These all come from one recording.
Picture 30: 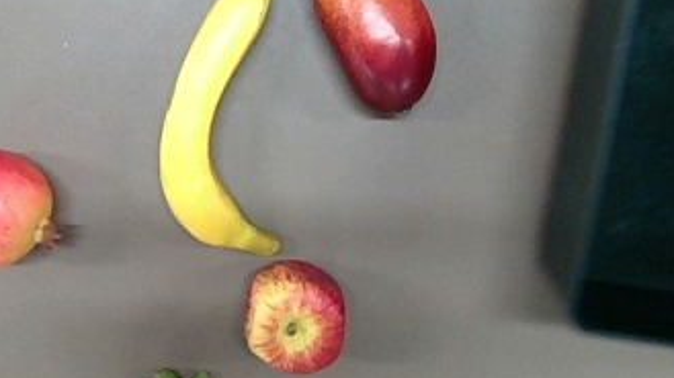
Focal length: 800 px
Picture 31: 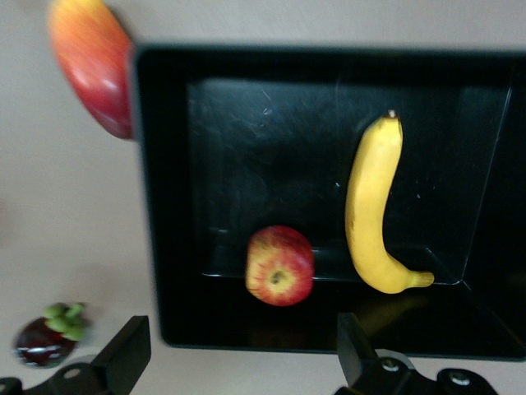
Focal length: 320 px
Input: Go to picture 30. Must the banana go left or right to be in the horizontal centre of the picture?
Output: right
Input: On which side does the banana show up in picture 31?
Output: right
